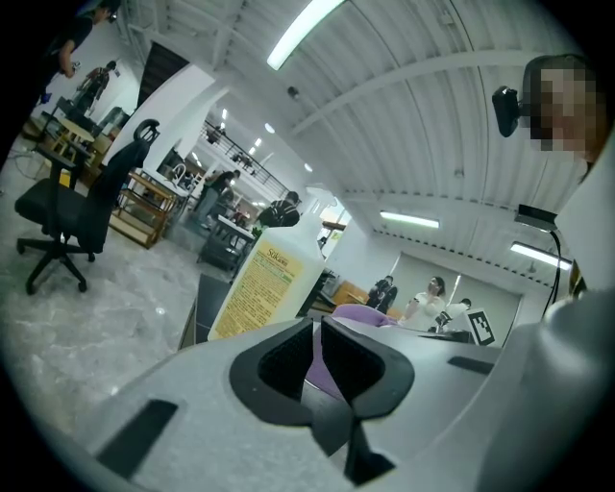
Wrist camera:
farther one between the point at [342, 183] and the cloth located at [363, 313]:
The point at [342, 183]
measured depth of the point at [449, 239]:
2.57 meters
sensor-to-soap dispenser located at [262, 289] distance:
0.17 meters
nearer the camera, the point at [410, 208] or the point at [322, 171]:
The point at [410, 208]
